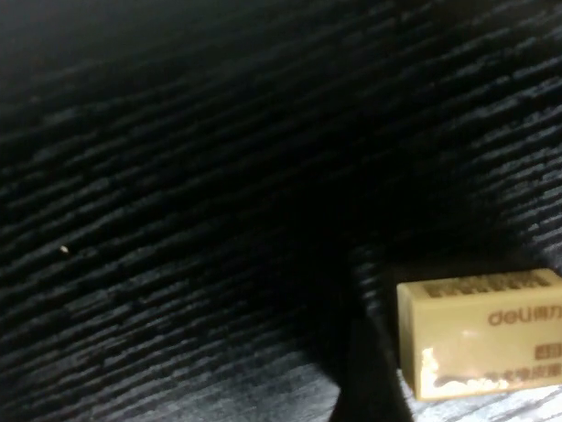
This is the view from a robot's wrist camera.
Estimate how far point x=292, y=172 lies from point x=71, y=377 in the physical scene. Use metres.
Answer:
0.063 metres
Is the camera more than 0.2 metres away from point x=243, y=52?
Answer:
no
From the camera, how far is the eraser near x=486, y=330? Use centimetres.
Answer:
10.7 centimetres
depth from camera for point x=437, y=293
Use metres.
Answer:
0.109 metres
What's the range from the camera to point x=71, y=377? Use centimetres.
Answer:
11.6 centimetres
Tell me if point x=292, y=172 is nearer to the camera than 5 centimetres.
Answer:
no
